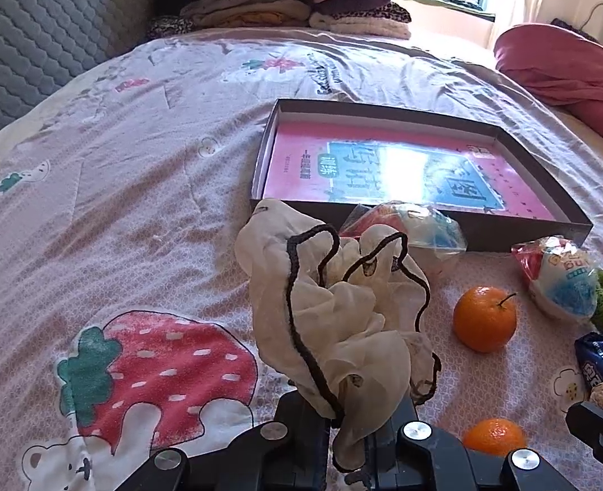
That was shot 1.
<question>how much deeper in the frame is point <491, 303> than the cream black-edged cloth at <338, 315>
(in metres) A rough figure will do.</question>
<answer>0.08 metres</answer>
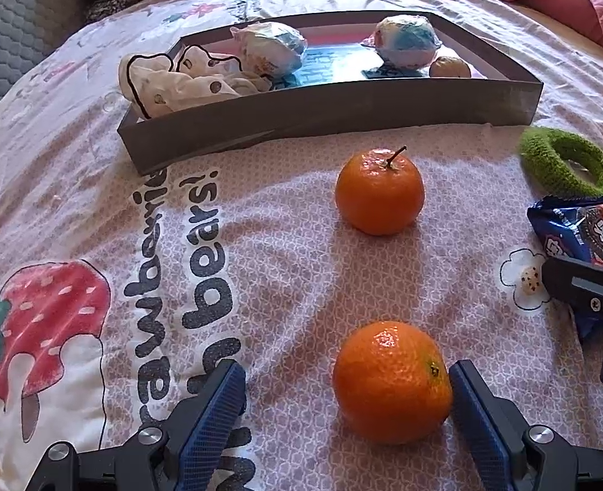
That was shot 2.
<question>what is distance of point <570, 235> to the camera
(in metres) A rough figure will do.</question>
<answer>0.12 metres</answer>
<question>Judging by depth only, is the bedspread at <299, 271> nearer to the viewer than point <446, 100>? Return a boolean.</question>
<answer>True</answer>
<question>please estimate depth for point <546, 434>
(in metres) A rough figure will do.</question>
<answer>0.06 metres</answer>
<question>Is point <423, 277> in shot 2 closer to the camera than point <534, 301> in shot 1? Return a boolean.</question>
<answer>True</answer>
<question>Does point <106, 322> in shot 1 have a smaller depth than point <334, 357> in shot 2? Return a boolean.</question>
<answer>False</answer>
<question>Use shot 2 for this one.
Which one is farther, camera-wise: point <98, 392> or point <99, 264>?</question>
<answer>Point <99, 264></answer>
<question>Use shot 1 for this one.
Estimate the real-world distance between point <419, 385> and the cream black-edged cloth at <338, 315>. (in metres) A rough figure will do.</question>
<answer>0.05 metres</answer>
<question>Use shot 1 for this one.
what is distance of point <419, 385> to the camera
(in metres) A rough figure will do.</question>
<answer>0.11 metres</answer>
